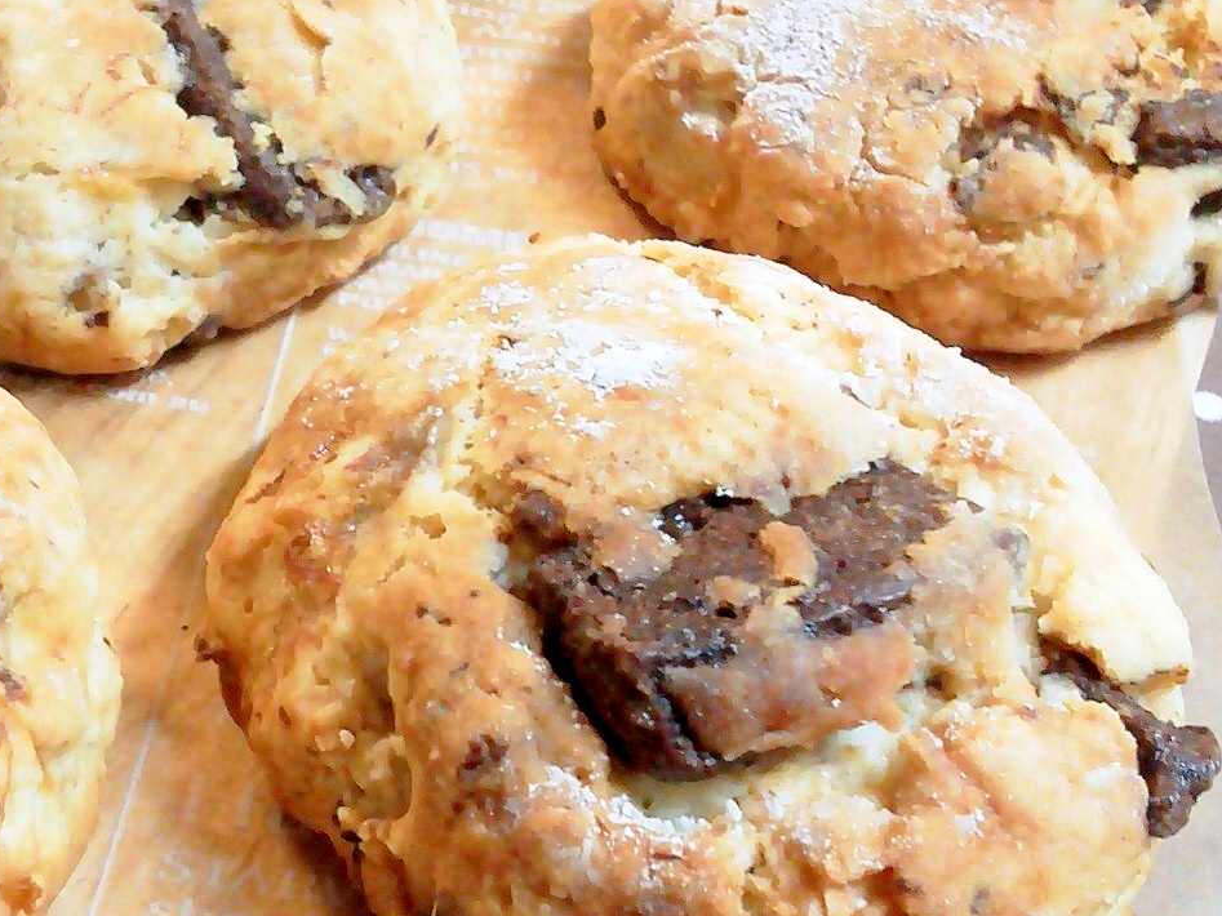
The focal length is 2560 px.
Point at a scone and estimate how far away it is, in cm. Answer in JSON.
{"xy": [703, 668], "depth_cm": 19.0}
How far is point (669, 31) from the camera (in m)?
0.252
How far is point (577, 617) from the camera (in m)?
0.193
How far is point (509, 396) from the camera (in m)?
0.210
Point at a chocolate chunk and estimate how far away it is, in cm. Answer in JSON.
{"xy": [710, 599], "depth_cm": 19.4}
